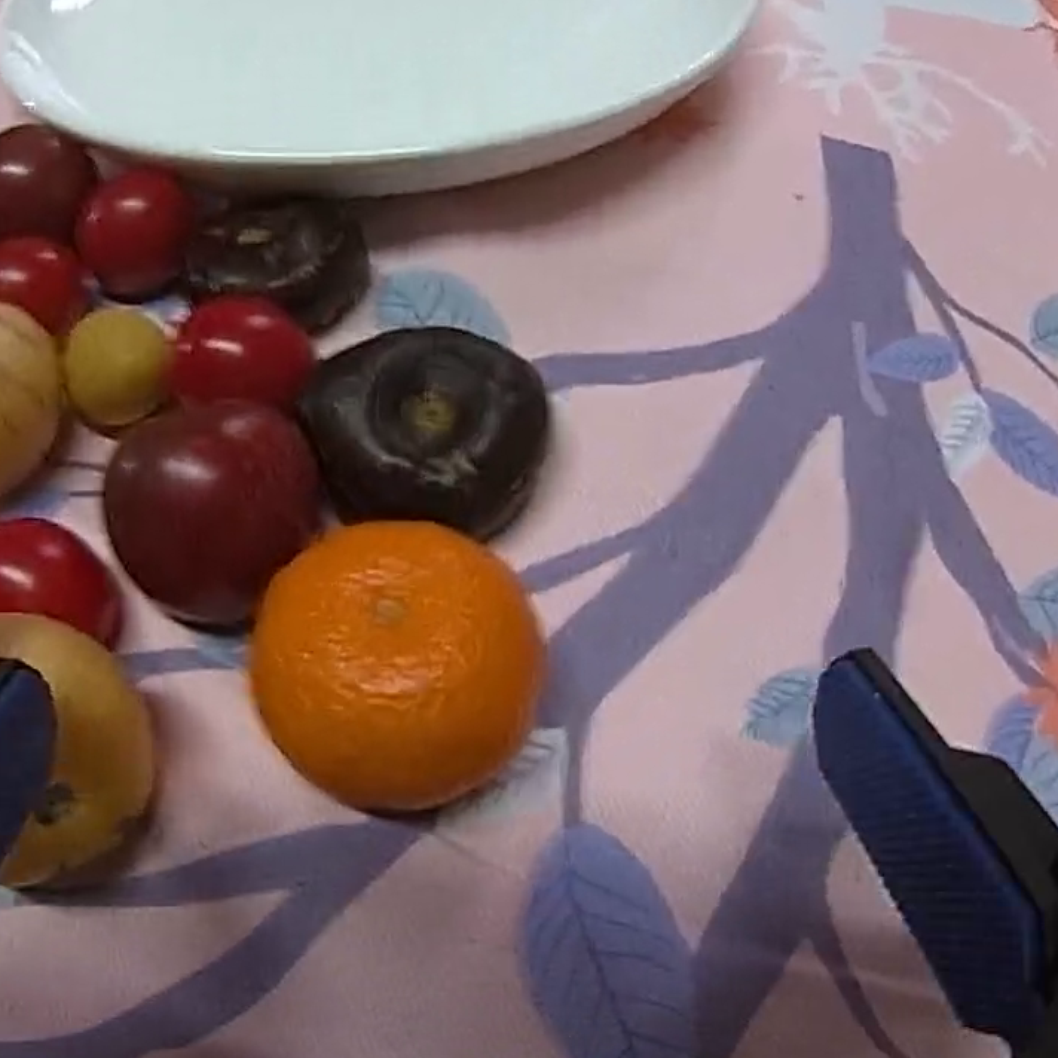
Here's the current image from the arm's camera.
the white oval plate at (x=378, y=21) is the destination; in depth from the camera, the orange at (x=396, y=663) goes farther
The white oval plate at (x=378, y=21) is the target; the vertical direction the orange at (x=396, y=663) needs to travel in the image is up.
